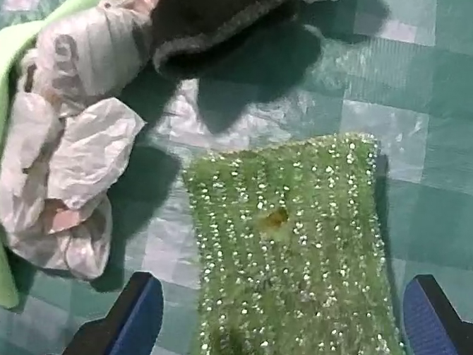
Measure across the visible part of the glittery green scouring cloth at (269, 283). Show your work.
True size ≈ 6.8 cm
Edge pixels: (199, 295), (385, 265)
Apparent size = √((385 − 199)² + (295 − 265)²) = 188 px
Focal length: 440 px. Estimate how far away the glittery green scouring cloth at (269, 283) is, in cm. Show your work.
Distance = focal length × true size / apparent size = 440 × 6.8 / 188 = 15.9 cm
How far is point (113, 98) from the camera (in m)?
0.16
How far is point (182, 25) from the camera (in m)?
0.15
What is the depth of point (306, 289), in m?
0.15
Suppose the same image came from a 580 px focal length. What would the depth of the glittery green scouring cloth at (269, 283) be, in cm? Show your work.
Distance = focal length × true size / apparent size = 580 × 6.8 / 188 = 21.0 cm
